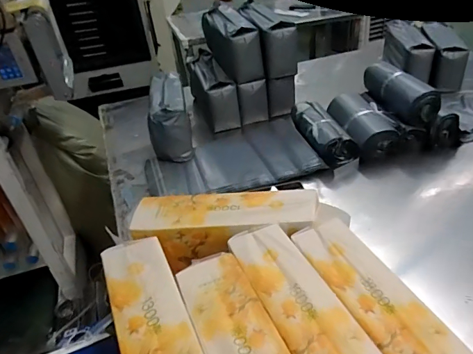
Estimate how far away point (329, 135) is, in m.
0.991
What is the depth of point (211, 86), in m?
1.204
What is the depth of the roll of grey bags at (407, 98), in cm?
103.9
